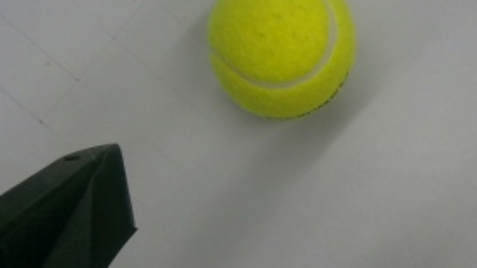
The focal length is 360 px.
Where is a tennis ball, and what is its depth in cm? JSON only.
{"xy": [280, 24], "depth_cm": 13.6}
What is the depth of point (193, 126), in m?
0.199
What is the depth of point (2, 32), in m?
0.191
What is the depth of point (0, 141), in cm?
19.4
